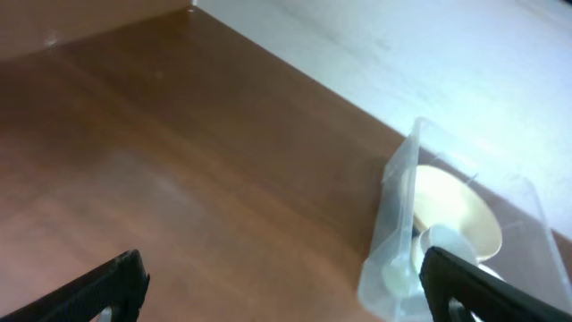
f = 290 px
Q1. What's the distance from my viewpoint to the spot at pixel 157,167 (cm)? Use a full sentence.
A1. The estimated depth of the spot at pixel 157,167 from the camera is 45.3 cm.

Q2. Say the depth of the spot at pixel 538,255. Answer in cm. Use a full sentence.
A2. The camera is separated from the spot at pixel 538,255 by 49.0 cm.

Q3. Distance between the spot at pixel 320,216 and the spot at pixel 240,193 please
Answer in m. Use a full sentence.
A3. Taking depth into account, the spot at pixel 320,216 and the spot at pixel 240,193 are 0.144 m apart.

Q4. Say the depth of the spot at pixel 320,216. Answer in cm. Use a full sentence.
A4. From where the picture was taken, the spot at pixel 320,216 is about 50.9 cm away.

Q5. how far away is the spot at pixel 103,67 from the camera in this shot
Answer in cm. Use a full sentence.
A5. From the viewpoint of this photo, the spot at pixel 103,67 is 54.4 cm away.

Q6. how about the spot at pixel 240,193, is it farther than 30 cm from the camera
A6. yes

